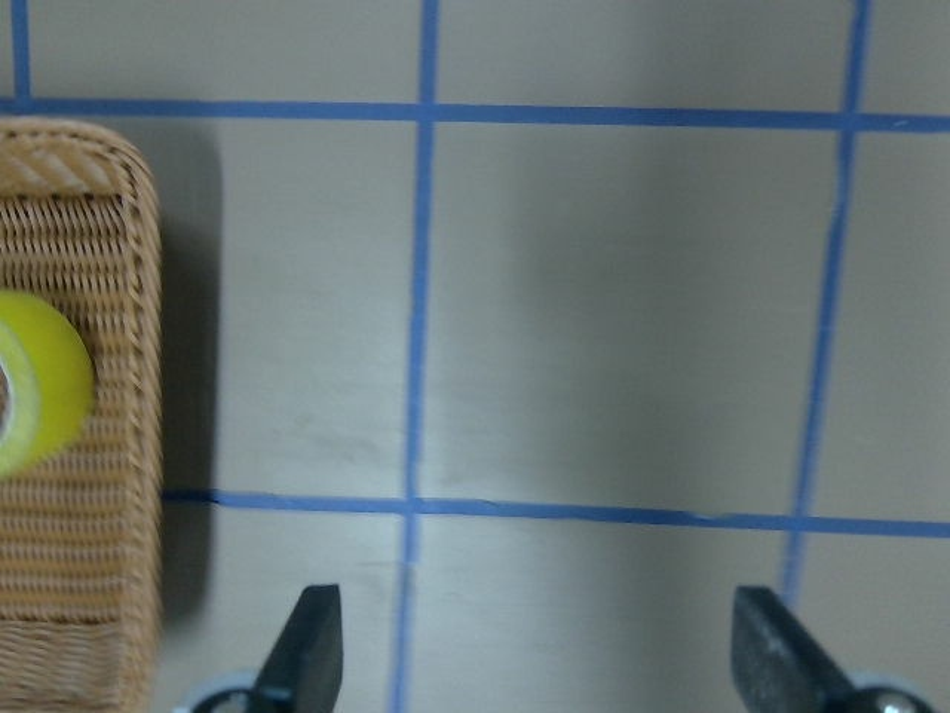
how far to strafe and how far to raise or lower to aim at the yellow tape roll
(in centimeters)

Left: 25.8 cm / up: 3.4 cm.

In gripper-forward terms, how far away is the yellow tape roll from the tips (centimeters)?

23.2 cm.

